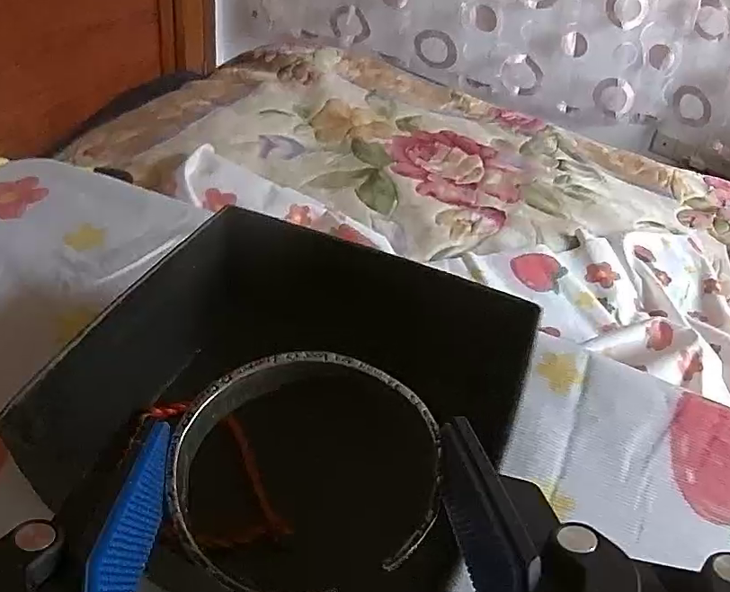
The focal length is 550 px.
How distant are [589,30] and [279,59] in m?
1.093

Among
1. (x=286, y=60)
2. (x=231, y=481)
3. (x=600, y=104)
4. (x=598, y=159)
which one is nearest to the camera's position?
(x=231, y=481)

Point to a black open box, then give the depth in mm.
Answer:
(336, 315), 211 mm

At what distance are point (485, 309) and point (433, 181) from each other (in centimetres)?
74.5

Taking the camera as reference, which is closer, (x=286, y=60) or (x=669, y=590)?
(x=669, y=590)

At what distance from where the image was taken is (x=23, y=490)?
165mm

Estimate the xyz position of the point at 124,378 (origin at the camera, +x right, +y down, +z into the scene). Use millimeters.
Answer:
(-82, 29, 176)

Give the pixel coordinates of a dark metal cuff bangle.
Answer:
(300, 369)

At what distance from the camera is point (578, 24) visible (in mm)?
1589

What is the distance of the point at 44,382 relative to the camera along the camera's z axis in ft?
0.455

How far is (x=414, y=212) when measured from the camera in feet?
2.702

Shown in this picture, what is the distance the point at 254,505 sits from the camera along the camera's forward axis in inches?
6.95

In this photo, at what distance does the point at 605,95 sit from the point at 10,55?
1.749 metres

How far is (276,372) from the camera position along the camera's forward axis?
4.79 inches

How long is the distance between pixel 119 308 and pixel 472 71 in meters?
1.898

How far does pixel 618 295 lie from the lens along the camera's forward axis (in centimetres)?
71.9

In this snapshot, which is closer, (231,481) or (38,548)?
(38,548)

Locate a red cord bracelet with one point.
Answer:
(251, 477)

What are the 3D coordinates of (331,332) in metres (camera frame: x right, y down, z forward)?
(-0.013, 0.014, 0.215)

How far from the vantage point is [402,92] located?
1.176 metres
